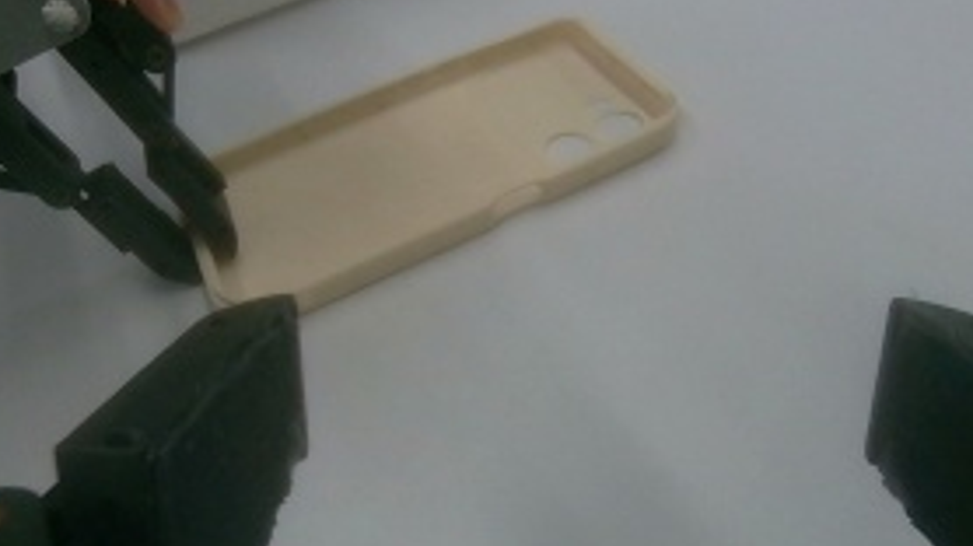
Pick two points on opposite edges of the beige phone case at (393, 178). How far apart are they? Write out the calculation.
Actual span: about 17.0 cm
Opposite edges: (200, 260), (642, 74)
Apparent span = sqrt((642 - 200)^2 + (260 - 74)^2) = 480 px
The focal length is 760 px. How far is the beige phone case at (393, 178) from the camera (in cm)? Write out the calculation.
Distance from the camera = focal length * actual span / apparent span = 760 * 17.0 / 480 = 26.9 cm
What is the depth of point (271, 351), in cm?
8.5
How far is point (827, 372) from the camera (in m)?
0.20
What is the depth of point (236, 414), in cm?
7.7
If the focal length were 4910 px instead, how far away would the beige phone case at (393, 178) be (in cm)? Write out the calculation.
Distance from the camera = focal length * actual span / apparent span = 4910 * 17.0 / 480 = 173.9 cm
